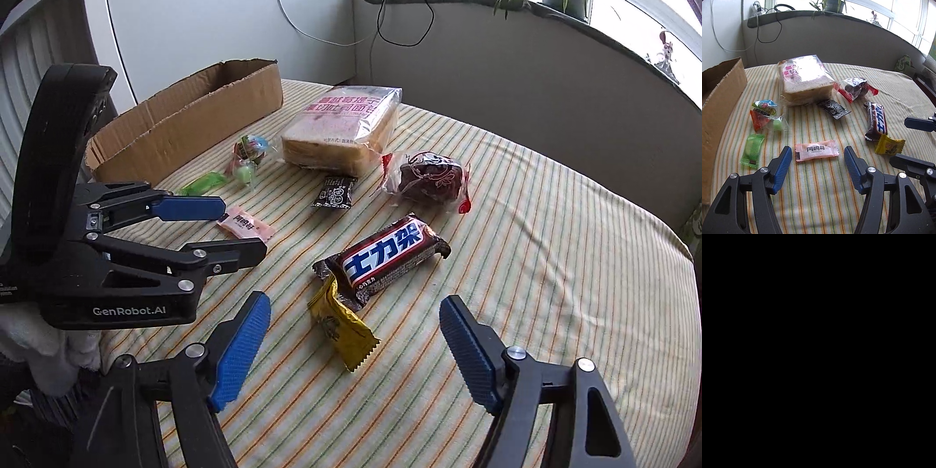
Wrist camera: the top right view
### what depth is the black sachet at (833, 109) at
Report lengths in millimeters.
Estimated at 161 millimeters.

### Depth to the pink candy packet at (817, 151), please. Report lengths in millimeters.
That's 123 millimeters.

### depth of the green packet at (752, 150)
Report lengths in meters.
The camera is 0.112 meters from the green packet at (752, 150).

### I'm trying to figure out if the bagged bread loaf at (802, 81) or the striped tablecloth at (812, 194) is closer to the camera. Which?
The striped tablecloth is closer.

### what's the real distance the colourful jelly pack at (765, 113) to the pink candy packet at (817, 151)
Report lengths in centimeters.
Best guess: 8.4 centimeters.

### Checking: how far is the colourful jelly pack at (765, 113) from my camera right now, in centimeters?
Roughly 13.9 centimeters.

